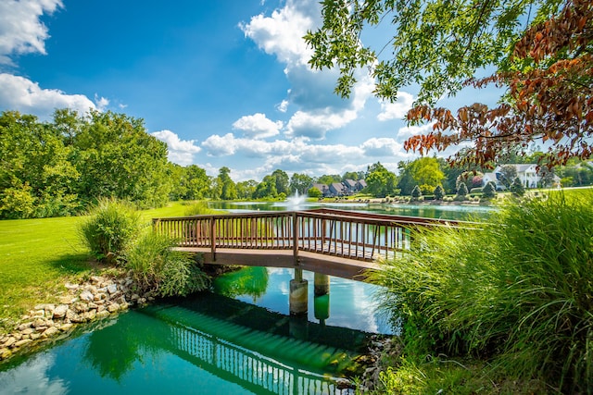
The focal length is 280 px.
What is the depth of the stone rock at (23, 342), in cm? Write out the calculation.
Opposite edges: (12, 346), (32, 340)
True span: about 41.4 cm
Span in pixels = sqrt((32 - 12)^2 + (346 - 340)^2) = 21 px
Distance = focal length * true span / span in pixels = 280 * 41.4 / 21 = 552.0 cm
